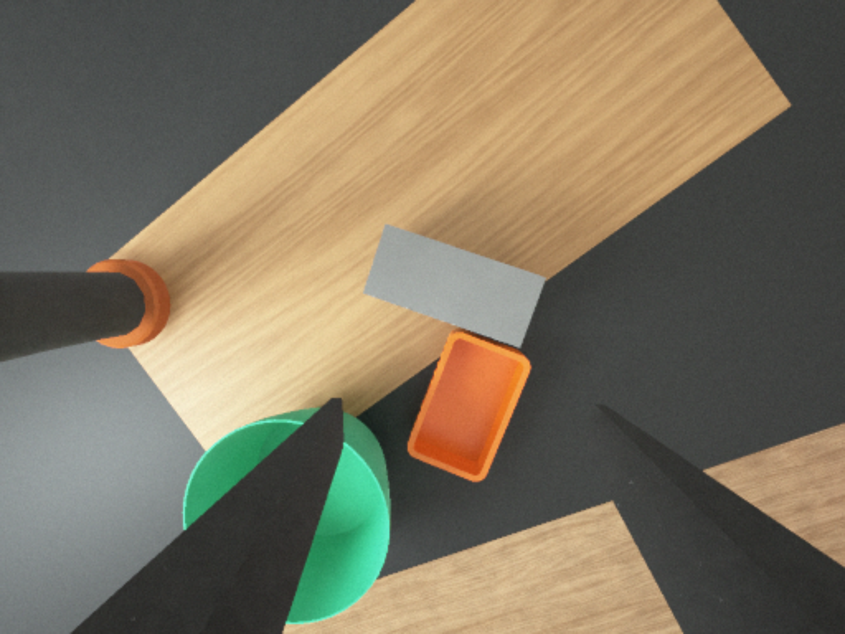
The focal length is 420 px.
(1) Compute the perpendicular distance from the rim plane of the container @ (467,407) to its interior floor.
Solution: 3.1 centimeters
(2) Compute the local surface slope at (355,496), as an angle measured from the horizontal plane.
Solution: 0°
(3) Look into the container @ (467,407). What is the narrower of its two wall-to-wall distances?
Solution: 6.6 centimeters
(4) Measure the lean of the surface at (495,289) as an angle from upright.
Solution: 90°
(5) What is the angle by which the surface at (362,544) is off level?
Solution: 78°
